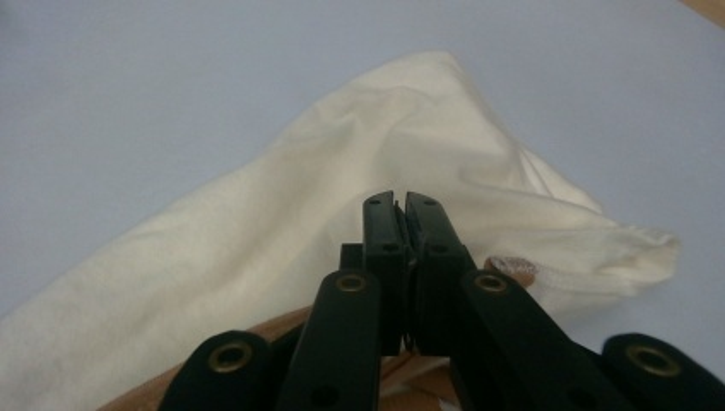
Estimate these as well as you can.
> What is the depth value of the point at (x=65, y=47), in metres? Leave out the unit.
0.183
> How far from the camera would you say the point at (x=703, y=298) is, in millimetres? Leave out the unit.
150
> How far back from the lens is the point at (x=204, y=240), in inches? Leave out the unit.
4.9
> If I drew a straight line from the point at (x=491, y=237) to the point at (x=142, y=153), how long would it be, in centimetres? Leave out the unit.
14.8
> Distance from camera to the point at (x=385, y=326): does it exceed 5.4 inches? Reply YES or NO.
NO.
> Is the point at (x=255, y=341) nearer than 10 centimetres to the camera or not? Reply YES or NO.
YES.
